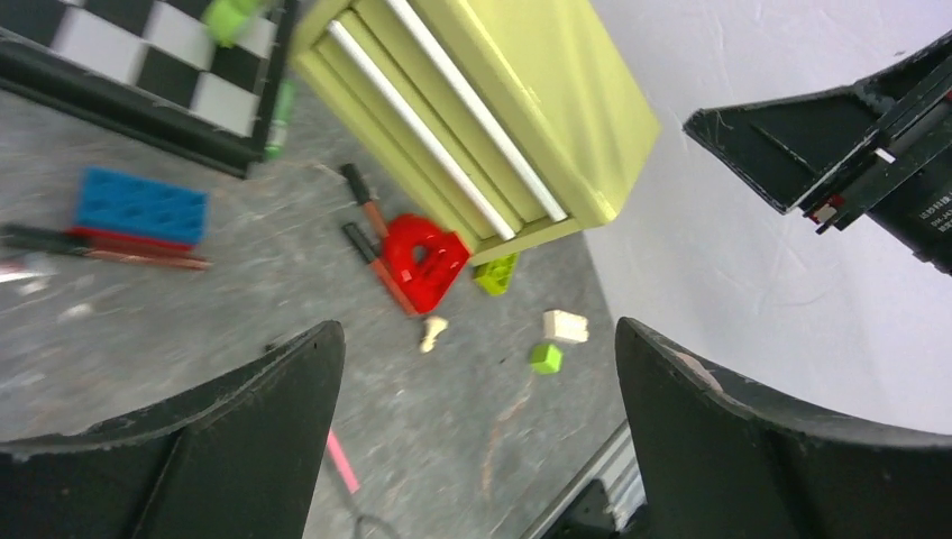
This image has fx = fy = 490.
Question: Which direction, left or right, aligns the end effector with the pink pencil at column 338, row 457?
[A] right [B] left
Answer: [B] left

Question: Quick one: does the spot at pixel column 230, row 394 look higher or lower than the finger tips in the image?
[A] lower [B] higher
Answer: [A] lower

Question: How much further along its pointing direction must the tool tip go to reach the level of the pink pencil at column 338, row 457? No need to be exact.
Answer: 2 in

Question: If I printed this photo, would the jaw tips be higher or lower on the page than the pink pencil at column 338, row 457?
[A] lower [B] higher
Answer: [B] higher

